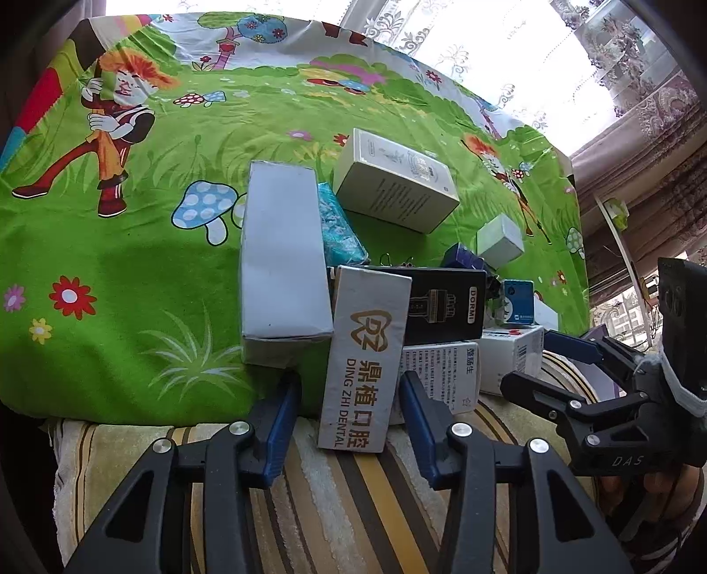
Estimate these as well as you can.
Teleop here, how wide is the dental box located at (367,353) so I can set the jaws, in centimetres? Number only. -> 2.9
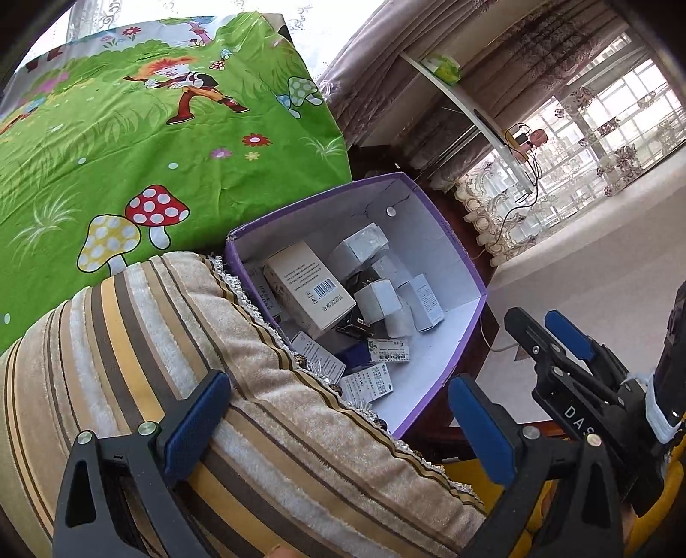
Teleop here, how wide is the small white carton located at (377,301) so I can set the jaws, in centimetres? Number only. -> 4.9
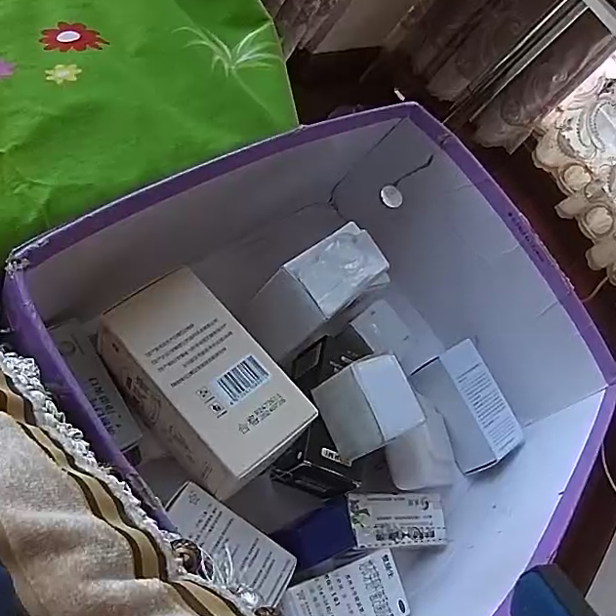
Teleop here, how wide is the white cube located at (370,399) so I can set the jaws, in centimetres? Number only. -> 4.9
